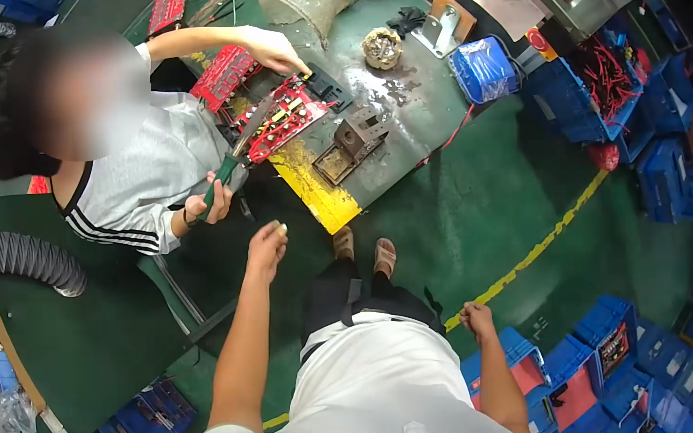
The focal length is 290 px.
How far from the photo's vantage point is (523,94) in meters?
1.302

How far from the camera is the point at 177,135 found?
657 mm

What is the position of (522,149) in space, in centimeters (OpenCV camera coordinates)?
(94.6, -37.4, 129.1)

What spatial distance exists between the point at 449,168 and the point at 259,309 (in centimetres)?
113.8

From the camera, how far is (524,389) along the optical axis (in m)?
1.162

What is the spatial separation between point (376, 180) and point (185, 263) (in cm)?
118.9

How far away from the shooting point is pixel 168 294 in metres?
1.254

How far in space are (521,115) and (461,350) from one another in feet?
4.135

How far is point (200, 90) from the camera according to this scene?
0.594 metres

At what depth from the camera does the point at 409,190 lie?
1358mm

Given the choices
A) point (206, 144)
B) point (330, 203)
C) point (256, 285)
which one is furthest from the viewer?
point (206, 144)

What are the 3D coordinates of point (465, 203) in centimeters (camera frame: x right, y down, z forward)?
(58.1, -7.3, 131.8)

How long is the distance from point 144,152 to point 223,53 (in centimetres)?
31.1

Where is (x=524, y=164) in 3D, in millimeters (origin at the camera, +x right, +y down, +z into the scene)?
(951, -294, 1297)

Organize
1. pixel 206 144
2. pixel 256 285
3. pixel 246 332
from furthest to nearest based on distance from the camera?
pixel 206 144
pixel 256 285
pixel 246 332

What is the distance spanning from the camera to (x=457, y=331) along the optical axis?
130.4 cm

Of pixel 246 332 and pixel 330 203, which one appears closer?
pixel 246 332

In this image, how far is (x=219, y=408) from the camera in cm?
31.9

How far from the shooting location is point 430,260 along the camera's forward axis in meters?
1.361

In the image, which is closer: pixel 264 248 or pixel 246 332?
pixel 246 332

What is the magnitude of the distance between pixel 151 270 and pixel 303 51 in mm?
1301

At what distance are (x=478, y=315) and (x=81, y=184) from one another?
2.950 ft
